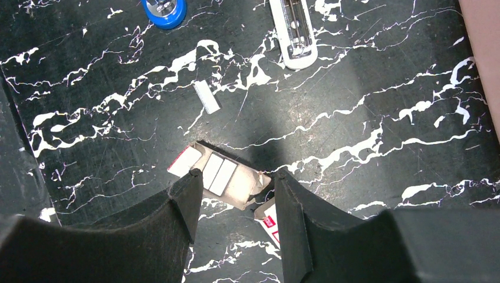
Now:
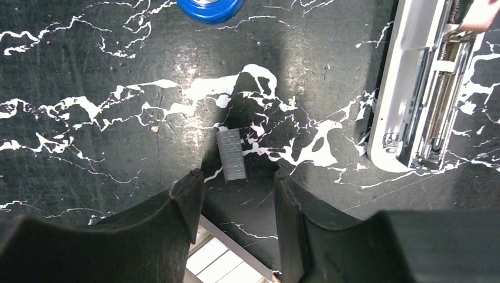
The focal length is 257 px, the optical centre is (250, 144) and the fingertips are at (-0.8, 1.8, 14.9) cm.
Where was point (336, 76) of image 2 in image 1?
[249, 29]
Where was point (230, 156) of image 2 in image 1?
[206, 97]
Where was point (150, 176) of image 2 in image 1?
[162, 129]
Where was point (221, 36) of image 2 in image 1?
[181, 32]
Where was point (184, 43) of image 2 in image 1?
[162, 43]
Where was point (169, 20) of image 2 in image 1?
[151, 34]
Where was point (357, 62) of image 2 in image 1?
[257, 18]
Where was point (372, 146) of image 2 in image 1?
[284, 57]
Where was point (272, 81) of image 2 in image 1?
[215, 45]
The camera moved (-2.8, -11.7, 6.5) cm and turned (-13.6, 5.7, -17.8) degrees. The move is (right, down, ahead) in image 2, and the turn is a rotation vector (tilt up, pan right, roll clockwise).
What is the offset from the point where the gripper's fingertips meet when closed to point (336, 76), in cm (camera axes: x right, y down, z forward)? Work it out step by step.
In image 1: (249, 29)
Lens distortion: small
Corrected for the turn = (249, 29) rotated by (13.6, -5.7, 17.8) degrees = (273, -51)
Parallax in y = -51 - 76 = -127 px
Pixels from centre = -51 - 144 = -195 px
Depth = (focal length × move down - pixels from centre × move ahead) / parallax = (257 × (-11.7) - (-195) × 6.5) / (-127) = (-3006.9 - (-1267.5)) / (-127) = -1739.4 / (-127) = 13.7 cm
Right of the camera = (x - centre x) × depth / focal length = (336 - 250) × 13.7 / 257 = 4.6 cm
Down from the camera = (y - centre y) × depth / focal length = (76 - 144) × 13.7 / 257 = -3.6 cm
Offset = (right, down, depth) - fingertips = (4.6, -3.6, 13.7) - (-0.8, 1.8, 14.9) = (5.4, -5.4, -1.2) cm
Between the fingers? no
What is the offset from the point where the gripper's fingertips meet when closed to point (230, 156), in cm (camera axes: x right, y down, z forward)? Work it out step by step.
In image 1: (206, 97)
Lens distortion: small
Corrected for the turn = (206, 97) rotated by (13.6, -5.7, 17.8) degrees = (203, 12)
Parallax in y = 12 - 156 = -144 px
Pixels from centre = 12 - 144 = -132 px
Depth = (focal length × move down - pixels from centre × move ahead) / parallax = (257 × (-11.7) - (-132) × 6.5) / (-144) = (-3006.9 - (-858)) / (-144) = -2148.9 / (-144) = 14.9 cm
Right of the camera = (x - centre x) × depth / focal length = (230 - 250) × 14.9 / 257 = -1.2 cm
Down from the camera = (y - centre y) × depth / focal length = (156 - 144) × 14.9 / 257 = 0.7 cm
Offset = (right, down, depth) - fingertips = (-1.2, 0.7, 14.9) - (-0.8, 1.8, 14.9) = (-0.4, -1.1, 0.0) cm
Between the fingers? maybe
